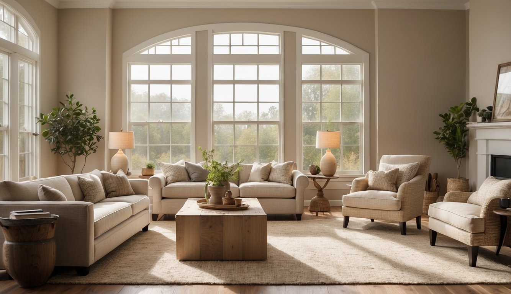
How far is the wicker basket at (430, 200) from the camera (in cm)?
638.7
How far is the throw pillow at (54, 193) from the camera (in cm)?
337.9
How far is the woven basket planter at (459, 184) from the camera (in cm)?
615.2
